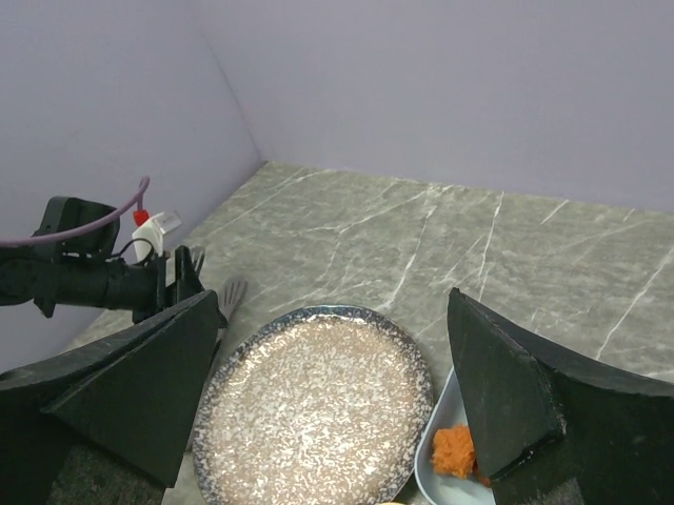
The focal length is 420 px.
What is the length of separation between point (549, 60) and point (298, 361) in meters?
0.476

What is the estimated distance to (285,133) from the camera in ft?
2.847

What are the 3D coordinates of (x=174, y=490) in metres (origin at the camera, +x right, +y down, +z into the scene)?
(-0.187, 0.265, 0.451)

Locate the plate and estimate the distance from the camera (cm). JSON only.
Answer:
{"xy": [316, 410], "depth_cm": 46.0}

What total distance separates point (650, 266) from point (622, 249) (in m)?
0.037

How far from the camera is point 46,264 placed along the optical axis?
1.364 ft

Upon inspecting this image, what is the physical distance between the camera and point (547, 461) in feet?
0.246

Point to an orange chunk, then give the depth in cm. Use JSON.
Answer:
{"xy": [455, 450], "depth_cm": 36.3}

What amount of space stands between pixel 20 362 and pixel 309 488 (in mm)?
558

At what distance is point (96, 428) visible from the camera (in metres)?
0.077

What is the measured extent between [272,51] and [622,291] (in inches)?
25.85

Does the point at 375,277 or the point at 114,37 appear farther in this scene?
the point at 114,37

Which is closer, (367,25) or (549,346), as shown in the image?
(549,346)

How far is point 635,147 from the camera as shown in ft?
1.652

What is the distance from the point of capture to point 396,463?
0.393 metres

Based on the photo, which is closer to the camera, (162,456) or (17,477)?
(17,477)

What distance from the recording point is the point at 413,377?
45.2 centimetres

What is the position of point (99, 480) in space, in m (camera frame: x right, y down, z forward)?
(-0.048, 0.045, 0.080)

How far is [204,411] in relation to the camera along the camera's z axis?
48.9cm
